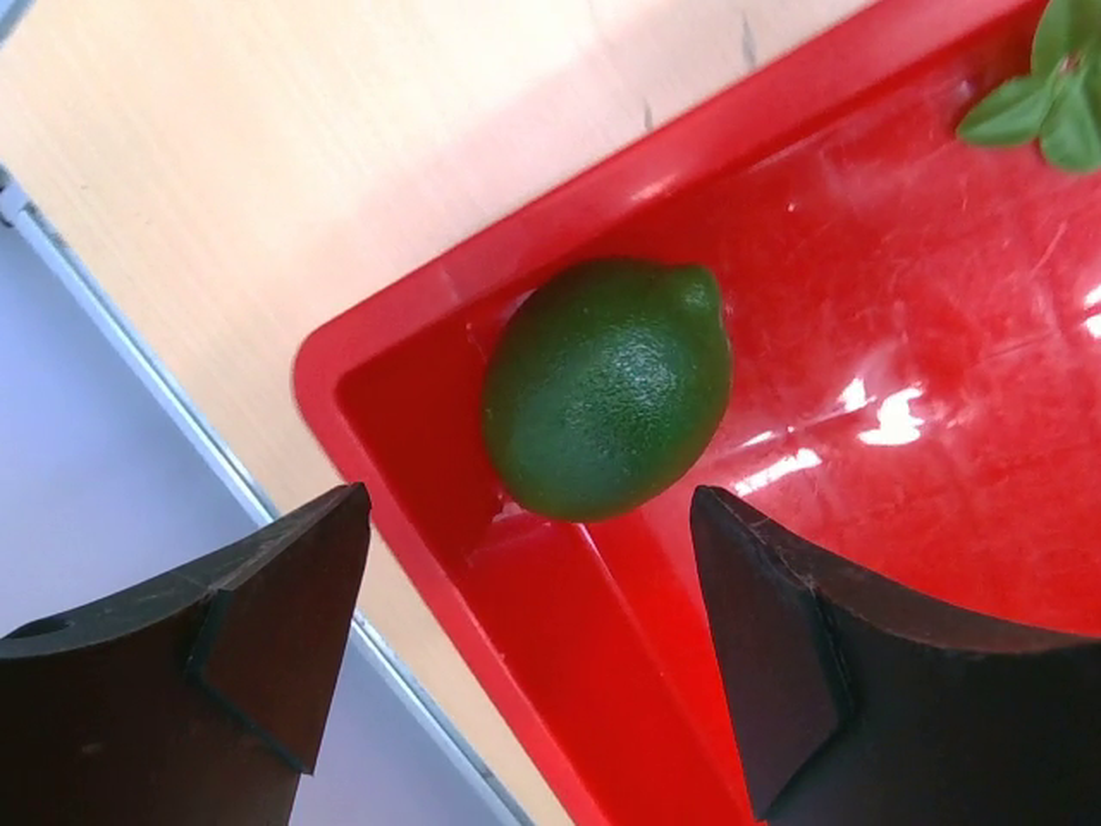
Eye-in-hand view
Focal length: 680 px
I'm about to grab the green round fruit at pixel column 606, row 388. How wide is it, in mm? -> 68 millimeters or so.
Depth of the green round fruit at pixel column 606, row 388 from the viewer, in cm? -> It's 16.9 centimeters away.
